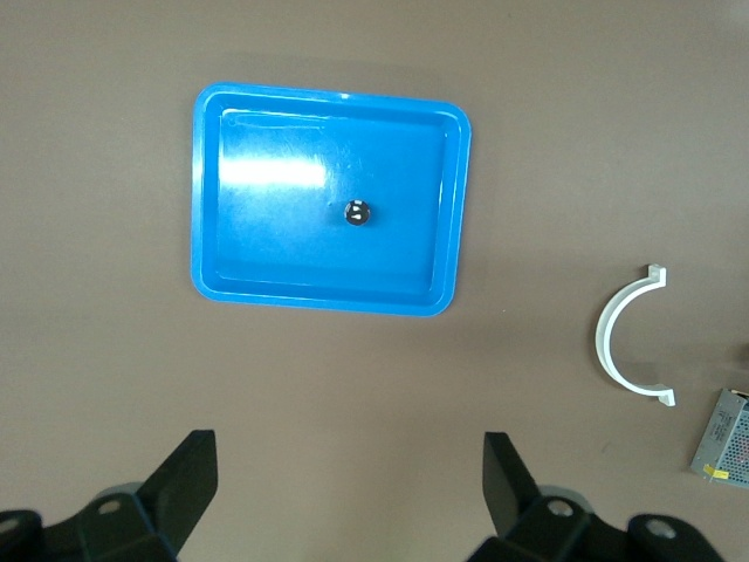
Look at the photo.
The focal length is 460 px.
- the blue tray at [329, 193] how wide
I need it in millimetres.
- The blue tray at [329, 193]: about 334 mm.
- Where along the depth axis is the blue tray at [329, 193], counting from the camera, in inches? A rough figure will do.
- Roughly 23 in.
